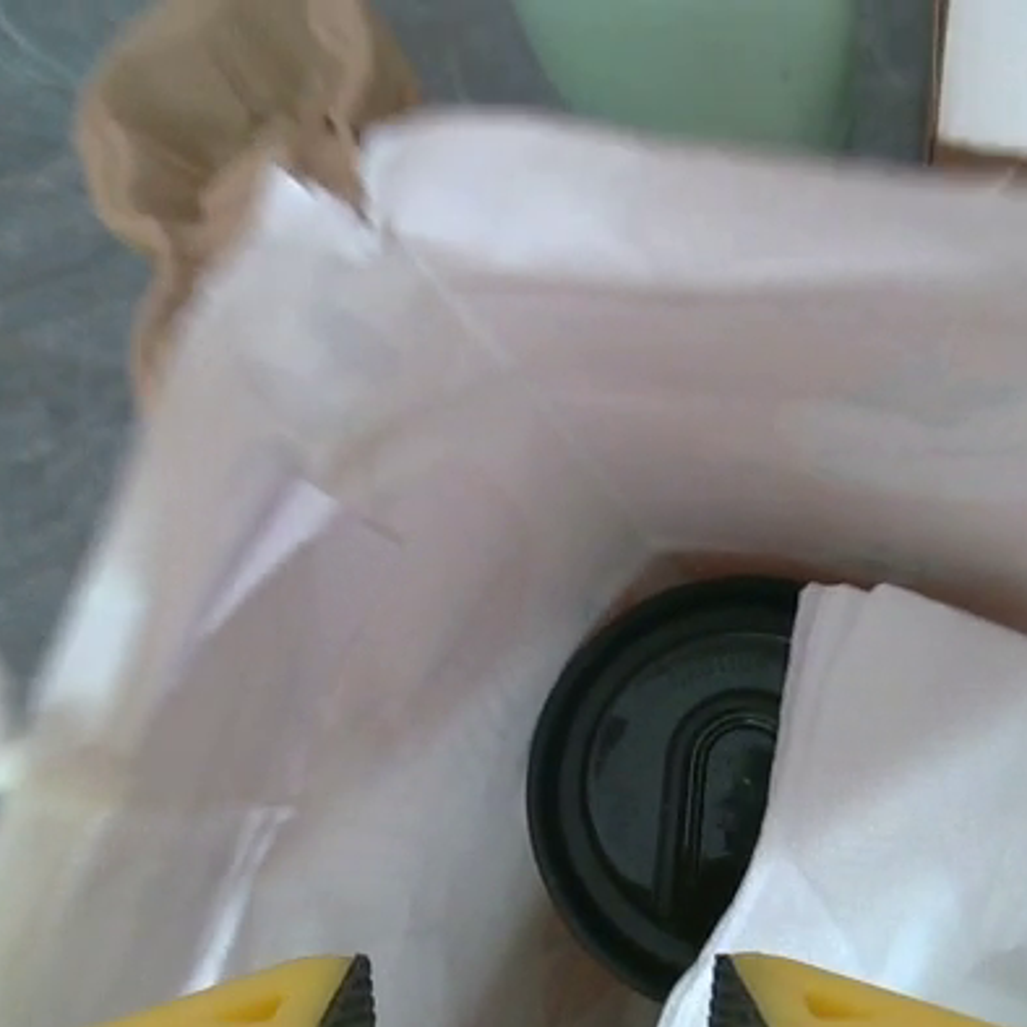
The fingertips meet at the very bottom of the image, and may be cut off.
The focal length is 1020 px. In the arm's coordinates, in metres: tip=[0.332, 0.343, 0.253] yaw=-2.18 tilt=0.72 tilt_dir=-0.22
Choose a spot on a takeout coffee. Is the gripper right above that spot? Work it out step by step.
Takeout coffee: pixel (671, 767)
Spot straight below the gripper: (714, 913)
Gap right in the image ≈ -0.008 m
Gap up in the image ≈ 0.027 m
Image right, in the arm's axes = (cos(yaw), sin(yaw)) = (cos(-2.18), sin(-2.18)) = (-0.572, -0.820)
Image up, in the arm's axes = (-sin(yaw), cos(yaw)) = (0.820, -0.572)
Move = gap right × image right + gap up × image up = -0.008 × (-0.572, -0.820) + 0.027 × (0.820, -0.572) = (0.027, -0.009) m
New position = tip + move = (0.332, 0.343) + (0.027, -0.009) = (0.359, 0.334) m
Distance to move = √(0.027² + (-0.009)²) = 0.028 m
Lined up (within 0.02 m)? 0.028 ≥ 0.02, so no
